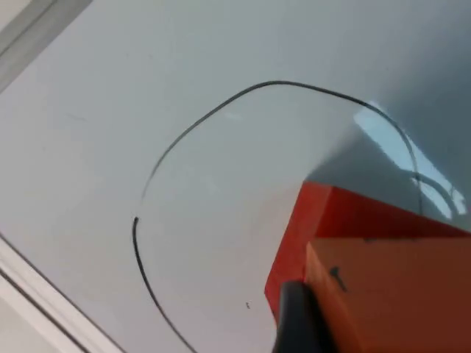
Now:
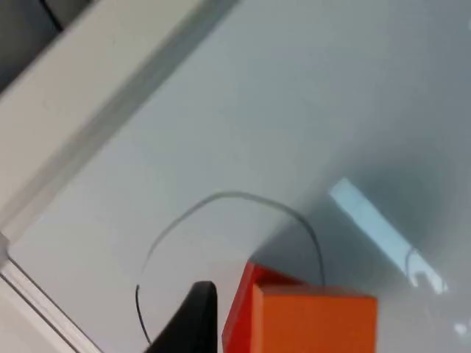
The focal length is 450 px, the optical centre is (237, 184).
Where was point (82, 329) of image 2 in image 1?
[60, 281]
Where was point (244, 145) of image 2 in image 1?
[296, 10]
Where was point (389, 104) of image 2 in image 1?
out of view
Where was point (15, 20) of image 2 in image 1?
out of view
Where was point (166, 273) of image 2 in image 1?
[180, 204]
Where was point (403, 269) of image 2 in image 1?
out of view
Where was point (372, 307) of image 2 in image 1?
out of view
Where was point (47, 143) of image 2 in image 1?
out of view
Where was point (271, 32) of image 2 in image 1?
out of view
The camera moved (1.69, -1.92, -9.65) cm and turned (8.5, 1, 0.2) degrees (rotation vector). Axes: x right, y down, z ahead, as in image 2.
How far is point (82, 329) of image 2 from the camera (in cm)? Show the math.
Same point in image 1: (60, 281)
Lens distortion: small
Corrected for the turn = (60, 281) rotated by (-8.5, -1, -0.2) degrees = (43, 355)
Disparity in x = 43 - 82 = -39 px
Pixels from centre = 43 - 237 = -194 px
Depth = (focal length * move right - pixels from centre * move ahead) / disparity = (450 * 1.69 - (-194) * (-9.65)) / (-39) = (760.5 - 1872.1) / (-39) = -1111.6 / (-39) = 28.5 cm
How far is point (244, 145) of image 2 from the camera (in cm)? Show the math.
Same point in image 1: (296, 10)
Lens distortion: small
Corrected for the turn = (296, 10) rotated by (-8.5, -1, -0.2) degrees = (285, 83)
Disparity in y = 83 - 145 = -62 px
Pixels from centre = 83 - 184 = -101 px
Depth = (focal length * move down - pixels from centre * move ahead) / disparity = (450 * (-1.92) - (-101) * (-9.65)) / (-62) = (-864 - 974.65) / (-62) = -1838.65 / (-62) = 29.7 cm
